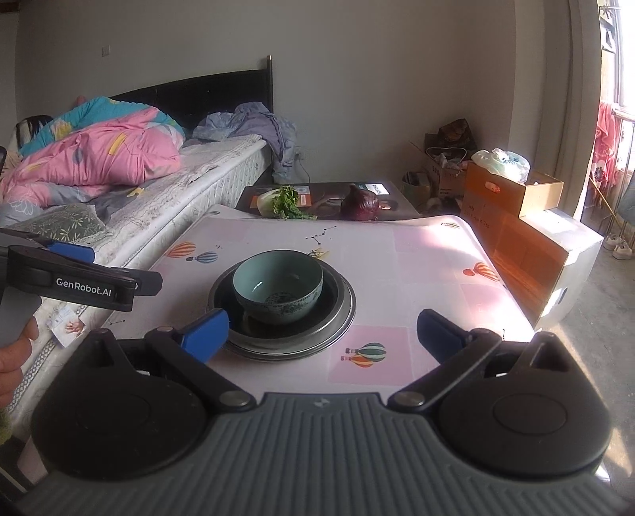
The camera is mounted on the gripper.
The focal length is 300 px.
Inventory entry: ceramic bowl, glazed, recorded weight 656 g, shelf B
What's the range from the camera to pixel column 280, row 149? roughly 161.5 cm
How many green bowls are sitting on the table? There is one green bowl on the table.
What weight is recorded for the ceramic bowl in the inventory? 656 g
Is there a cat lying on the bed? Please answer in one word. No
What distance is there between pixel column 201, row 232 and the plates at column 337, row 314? roughly 42.0 cm
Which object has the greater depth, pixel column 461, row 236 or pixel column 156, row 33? pixel column 156, row 33
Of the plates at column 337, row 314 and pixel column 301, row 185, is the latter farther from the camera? yes
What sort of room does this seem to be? It looks like a bedroom, with a bed against the wall and a table in front.
